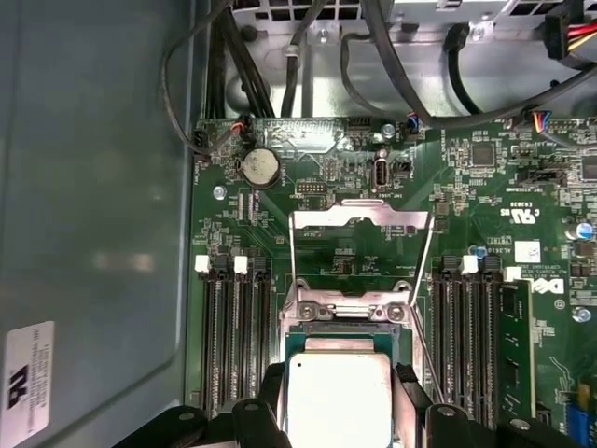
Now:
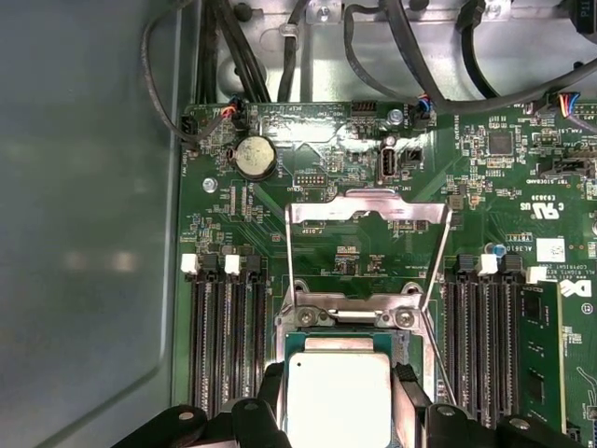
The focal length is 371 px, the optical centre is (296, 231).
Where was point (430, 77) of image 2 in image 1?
[416, 98]
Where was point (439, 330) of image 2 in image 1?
[427, 324]
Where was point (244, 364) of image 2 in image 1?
[251, 355]
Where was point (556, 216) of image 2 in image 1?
[532, 221]
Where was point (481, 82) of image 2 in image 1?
[466, 99]
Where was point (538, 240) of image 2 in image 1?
[516, 242]
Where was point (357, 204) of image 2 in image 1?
[352, 212]
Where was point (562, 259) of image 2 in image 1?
[538, 260]
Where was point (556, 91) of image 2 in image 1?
[531, 109]
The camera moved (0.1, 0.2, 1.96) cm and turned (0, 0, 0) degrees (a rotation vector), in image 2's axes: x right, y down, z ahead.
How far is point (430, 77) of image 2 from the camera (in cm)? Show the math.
In image 1: (416, 98)
Lens distortion: small
Corrected for the turn = (416, 98) rotated by (0, 0, 0) degrees = (416, 98)
Shift in y = 98 - 77 = 21 px
Pixels from centre = 98 - 231 = -133 px
Depth = (focal length × move down - pixels from centre × move ahead) / shift = (371 × 0.2 - (-133) × 1.96) / 21 = (74.2 - (-260.68)) / 21 = 334.88 / 21 = 15.9 cm
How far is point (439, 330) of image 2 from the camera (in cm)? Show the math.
In image 1: (427, 324)
Lens distortion: small
Corrected for the turn = (427, 324) rotated by (0, 0, 0) degrees = (427, 324)
Shift in x = 427 - 439 = -12 px
Pixels from centre = 427 - 296 = 131 px
Depth = (focal length × move right - pixels from centre × move ahead) / shift = (371 × 0.1 - 131 × 1.96) / (-12) = (37.1 - 256.76) / (-12) = -219.66 / (-12) = 18.3 cm
